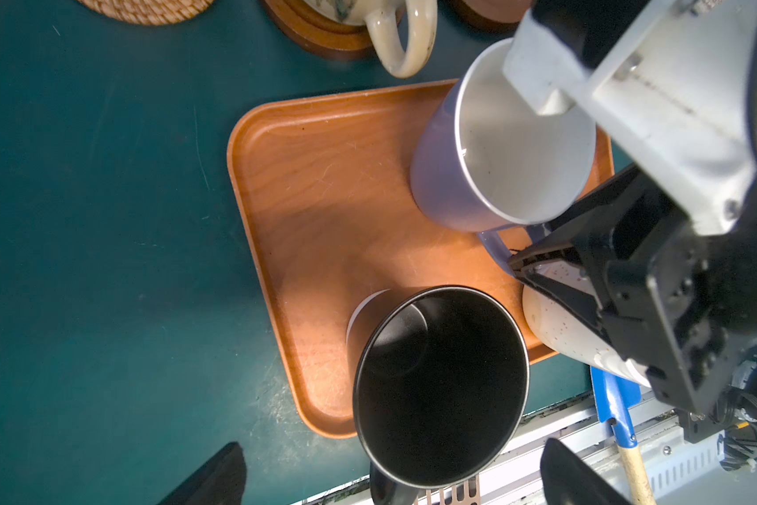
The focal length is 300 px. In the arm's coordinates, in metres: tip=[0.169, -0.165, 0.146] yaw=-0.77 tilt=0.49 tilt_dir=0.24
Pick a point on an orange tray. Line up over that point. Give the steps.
Orange tray: at (321, 197)
Going straight down, the gripper lands at: (345, 326)
Error right in the image ≈ -0.016 m
Error up in the image ≈ 0.089 m
Image right, in the arm's axes = (cos(yaw), sin(yaw)) = (cos(-0.77), sin(-0.77)) = (0.718, -0.696)
Image up, in the arm's axes = (-sin(yaw), cos(yaw)) = (0.696, 0.718)
Move = error right × image right + error up × image up = -0.016 × (0.718, -0.696) + 0.089 × (0.696, 0.718) = (0.050, 0.075) m
Goal = tip + move = (0.169, -0.165) + (0.050, 0.075) = (0.219, -0.090) m
Distance to move = √(0.050² + 0.075²) = 0.090 m
Lined up already (within 0.02 m)? 0.090 ≥ 0.02, so no
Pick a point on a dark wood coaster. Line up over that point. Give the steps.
Dark wood coaster: at (316, 37)
Going straight down, the gripper lands at: (345, 326)
Error right in the image ≈ -0.017 m
Error up in the image ≈ 0.184 m
Image right, in the arm's axes = (cos(yaw), sin(yaw)) = (cos(-0.77), sin(-0.77)) = (0.718, -0.696)
Image up, in the arm's axes = (-sin(yaw), cos(yaw)) = (0.696, 0.718)
Move = error right × image right + error up × image up = -0.017 × (0.718, -0.696) + 0.184 × (0.696, 0.718) = (0.116, 0.144) m
Goal = tip + move = (0.169, -0.165) + (0.116, 0.144) = (0.285, -0.021) m
Distance to move = √(0.116² + 0.144²) = 0.185 m
Lined up already (within 0.02 m)? 0.185 ≥ 0.02, so no
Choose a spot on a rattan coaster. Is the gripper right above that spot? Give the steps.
Rattan coaster: at (143, 7)
Going straight down, the gripper lands at: (345, 326)
Error right in the image ≈ -0.116 m
Error up in the image ≈ 0.188 m
Image right, in the arm's axes = (cos(yaw), sin(yaw)) = (cos(-0.77), sin(-0.77)) = (0.718, -0.696)
Image up, in the arm's axes = (-sin(yaw), cos(yaw)) = (0.696, 0.718)
Move = error right × image right + error up × image up = -0.116 × (0.718, -0.696) + 0.188 × (0.696, 0.718) = (0.048, 0.216) m
Goal = tip + move = (0.169, -0.165) + (0.048, 0.216) = (0.217, 0.051) m
Distance to move = √(0.048² + 0.216²) = 0.221 m
Lined up (within 0.02 m)? 0.221 ≥ 0.02, so no
